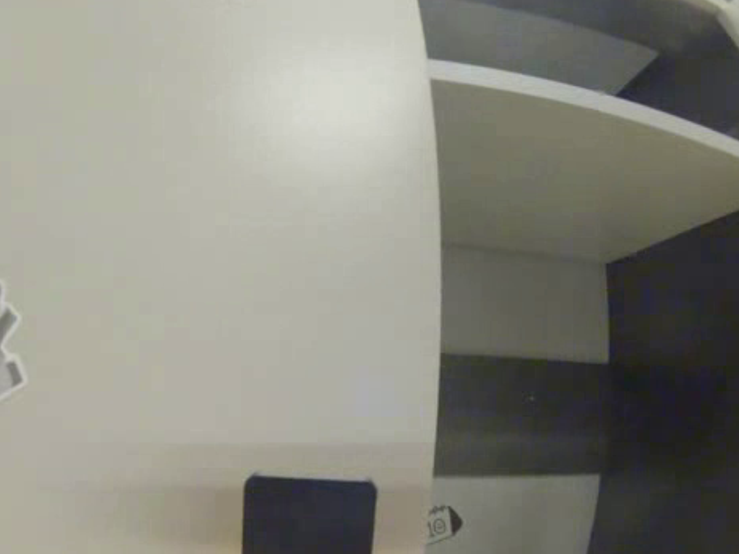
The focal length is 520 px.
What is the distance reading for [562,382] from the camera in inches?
17.77

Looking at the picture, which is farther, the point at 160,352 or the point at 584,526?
the point at 584,526

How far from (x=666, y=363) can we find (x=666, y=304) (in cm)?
5.4

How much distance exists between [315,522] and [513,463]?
1.252ft

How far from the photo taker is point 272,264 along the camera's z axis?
0.151m

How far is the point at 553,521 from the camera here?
0.416m

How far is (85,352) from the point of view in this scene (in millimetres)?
135

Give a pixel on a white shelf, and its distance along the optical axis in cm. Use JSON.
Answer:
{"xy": [581, 147], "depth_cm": 26.8}

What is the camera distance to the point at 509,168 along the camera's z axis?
0.307 meters

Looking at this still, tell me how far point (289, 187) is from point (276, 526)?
0.113 meters

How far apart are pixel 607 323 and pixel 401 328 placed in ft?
1.295

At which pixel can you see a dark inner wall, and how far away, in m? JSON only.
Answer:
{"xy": [706, 444], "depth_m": 0.295}

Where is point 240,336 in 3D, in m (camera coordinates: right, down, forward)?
(-0.037, 0.019, 0.143)

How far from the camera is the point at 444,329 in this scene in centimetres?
45.0

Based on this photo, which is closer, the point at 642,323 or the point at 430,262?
the point at 430,262

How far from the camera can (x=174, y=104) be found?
0.165m

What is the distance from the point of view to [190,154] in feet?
0.522

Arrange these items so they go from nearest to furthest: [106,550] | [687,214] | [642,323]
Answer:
[106,550], [687,214], [642,323]

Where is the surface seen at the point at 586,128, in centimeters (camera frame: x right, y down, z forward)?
(11.7, -9.5, 24.8)
